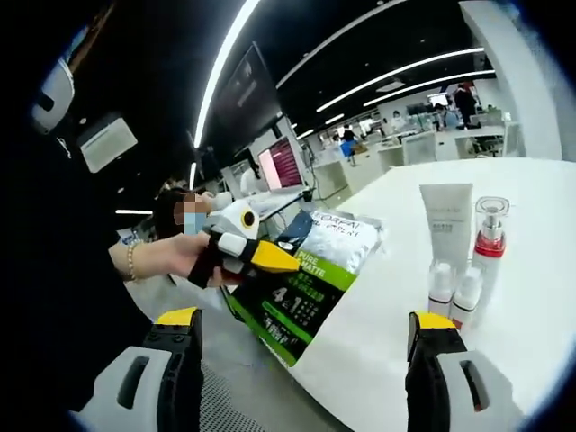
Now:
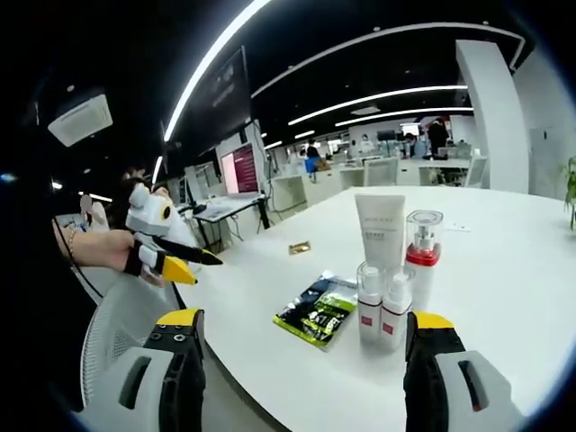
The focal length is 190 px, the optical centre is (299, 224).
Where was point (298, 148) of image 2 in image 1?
[331, 134]
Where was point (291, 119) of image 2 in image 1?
[318, 105]
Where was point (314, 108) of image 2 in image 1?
[339, 91]
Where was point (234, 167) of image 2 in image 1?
[273, 163]
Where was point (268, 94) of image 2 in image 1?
[290, 85]
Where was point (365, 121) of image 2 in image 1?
[392, 98]
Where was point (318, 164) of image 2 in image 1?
[354, 147]
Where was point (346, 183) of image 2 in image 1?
[385, 163]
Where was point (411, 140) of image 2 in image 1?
[441, 111]
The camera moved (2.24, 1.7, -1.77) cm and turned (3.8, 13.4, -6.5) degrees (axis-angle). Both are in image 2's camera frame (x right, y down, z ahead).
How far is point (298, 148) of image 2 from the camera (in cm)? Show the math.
Same point in image 1: (331, 134)
Lens distortion: too large to triangulate
Depth by eye ≈ 540.2 cm
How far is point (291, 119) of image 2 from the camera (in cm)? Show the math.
Same point in image 1: (318, 105)
Lens distortion: too large to triangulate
Depth by eye ≈ 497.7 cm
